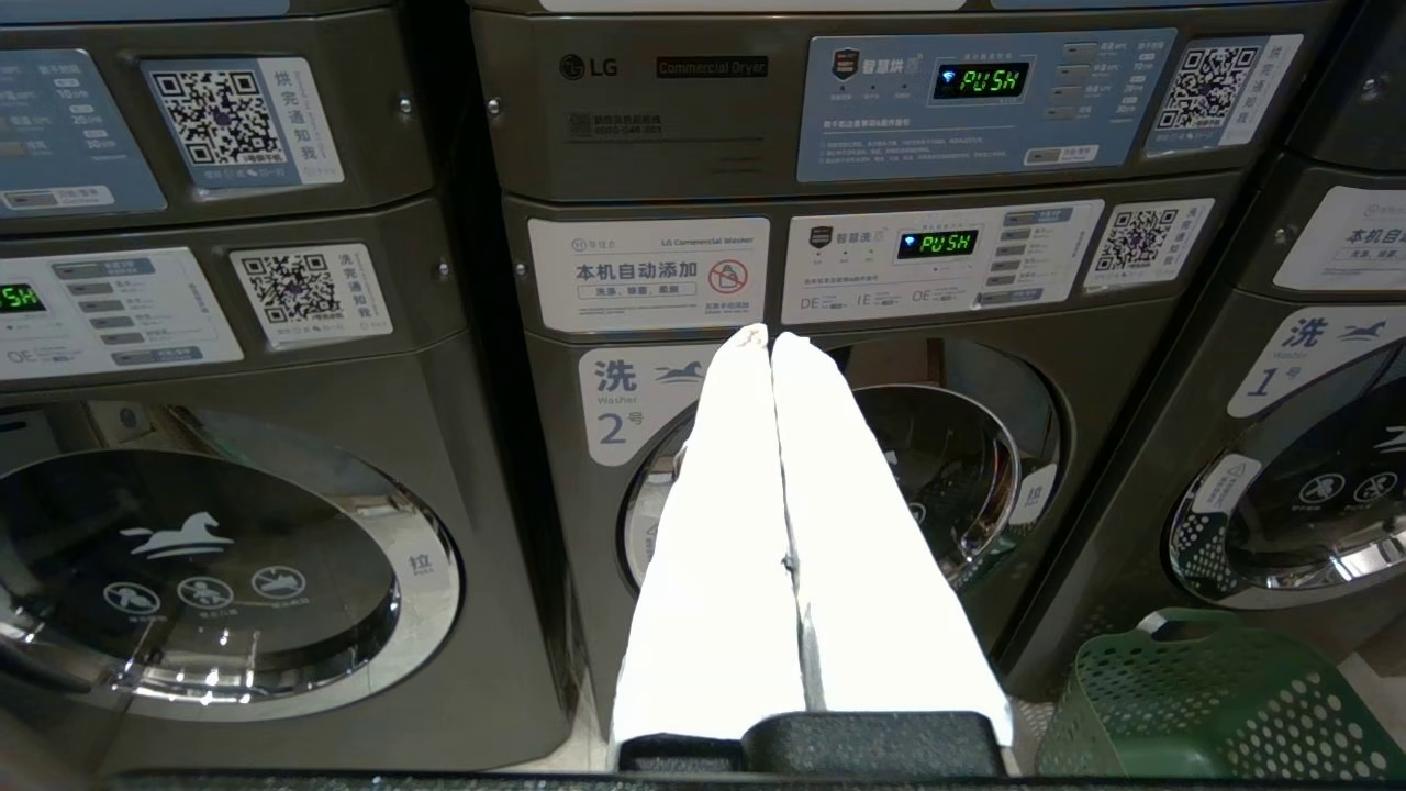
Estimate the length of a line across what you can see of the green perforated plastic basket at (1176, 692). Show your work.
Real size ≈ 38.3 cm
Opposite edges: (1063, 691), (1359, 696)
Size in pixels = √((1359 - 1063)² + (696 - 691)²) = 296 px
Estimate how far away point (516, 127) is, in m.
0.50
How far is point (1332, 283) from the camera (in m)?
0.68
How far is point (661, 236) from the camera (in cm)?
56.1
